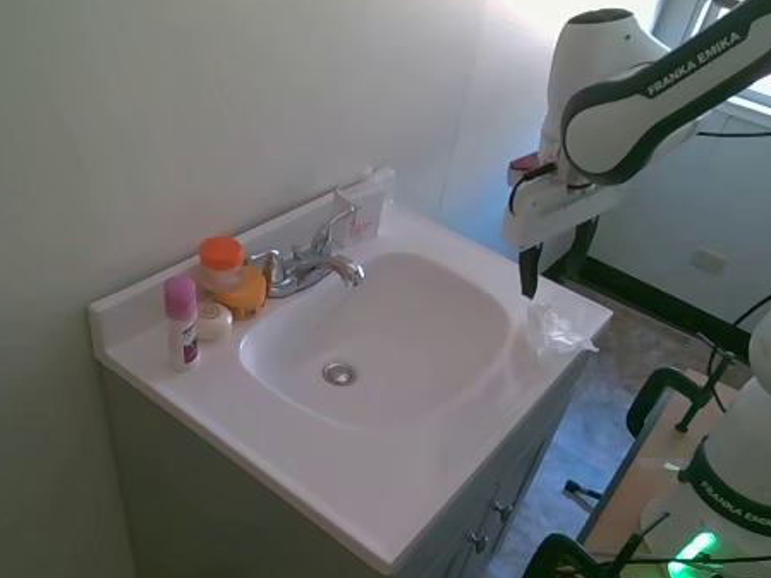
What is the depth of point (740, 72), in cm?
56.7
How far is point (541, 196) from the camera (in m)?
0.808
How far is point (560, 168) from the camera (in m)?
0.805
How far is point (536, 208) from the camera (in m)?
0.815
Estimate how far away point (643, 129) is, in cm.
63.4
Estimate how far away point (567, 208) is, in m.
0.853
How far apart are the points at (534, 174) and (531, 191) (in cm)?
2.0
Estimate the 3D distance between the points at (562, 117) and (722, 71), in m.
0.215
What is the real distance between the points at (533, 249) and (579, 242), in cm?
10.7
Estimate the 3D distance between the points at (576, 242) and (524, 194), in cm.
17.4
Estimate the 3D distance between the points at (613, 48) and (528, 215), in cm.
19.4
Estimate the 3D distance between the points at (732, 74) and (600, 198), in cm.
31.2
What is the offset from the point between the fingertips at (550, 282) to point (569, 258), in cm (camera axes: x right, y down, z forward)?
2.9, -3.5, 0.6
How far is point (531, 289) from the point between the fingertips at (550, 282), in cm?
5.2
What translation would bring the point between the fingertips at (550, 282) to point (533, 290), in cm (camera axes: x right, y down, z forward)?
-3.3, 1.7, -3.7
